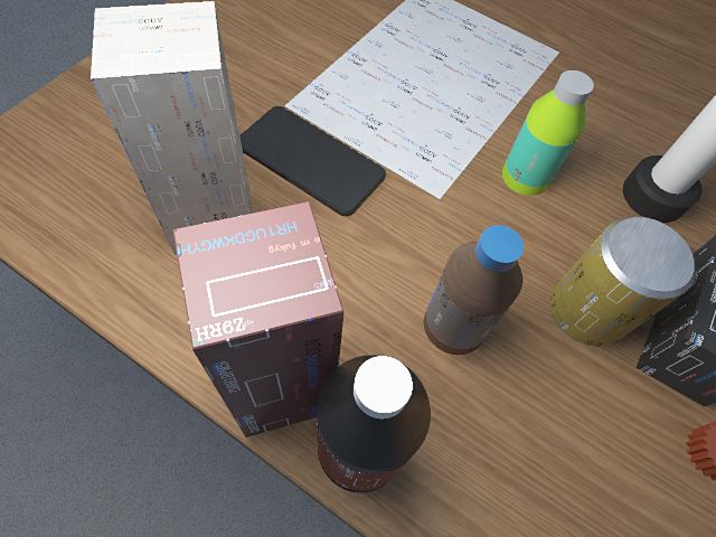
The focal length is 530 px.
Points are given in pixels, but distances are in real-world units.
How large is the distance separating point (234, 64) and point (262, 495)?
0.84 m

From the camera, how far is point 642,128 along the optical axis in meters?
0.62

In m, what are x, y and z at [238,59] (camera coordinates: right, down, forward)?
(-0.144, -0.251, 0.636)

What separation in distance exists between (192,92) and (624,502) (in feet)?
1.47

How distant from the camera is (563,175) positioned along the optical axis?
0.58 metres

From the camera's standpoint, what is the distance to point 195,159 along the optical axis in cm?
39.5

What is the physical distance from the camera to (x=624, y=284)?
39.6cm

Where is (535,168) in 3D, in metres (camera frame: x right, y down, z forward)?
(0.177, -0.100, 0.528)

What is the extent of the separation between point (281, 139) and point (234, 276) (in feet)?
1.11

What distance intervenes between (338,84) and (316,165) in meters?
0.13

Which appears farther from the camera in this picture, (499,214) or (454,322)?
(499,214)

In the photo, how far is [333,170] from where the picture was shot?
21.81 inches

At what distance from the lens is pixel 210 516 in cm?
105.8

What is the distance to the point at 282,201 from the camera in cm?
54.1

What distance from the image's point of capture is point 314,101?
0.61 m

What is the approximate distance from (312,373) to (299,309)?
0.09m

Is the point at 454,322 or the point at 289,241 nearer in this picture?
the point at 289,241

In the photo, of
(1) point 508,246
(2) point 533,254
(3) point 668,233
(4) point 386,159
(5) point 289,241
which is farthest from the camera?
(4) point 386,159

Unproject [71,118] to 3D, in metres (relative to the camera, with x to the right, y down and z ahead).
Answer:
(-0.313, -0.164, 0.576)

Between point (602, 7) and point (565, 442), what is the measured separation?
60.8cm

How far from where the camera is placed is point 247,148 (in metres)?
0.56

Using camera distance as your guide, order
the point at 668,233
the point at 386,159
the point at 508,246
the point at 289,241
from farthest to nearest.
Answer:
the point at 386,159
the point at 668,233
the point at 508,246
the point at 289,241

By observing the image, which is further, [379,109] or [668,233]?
[379,109]
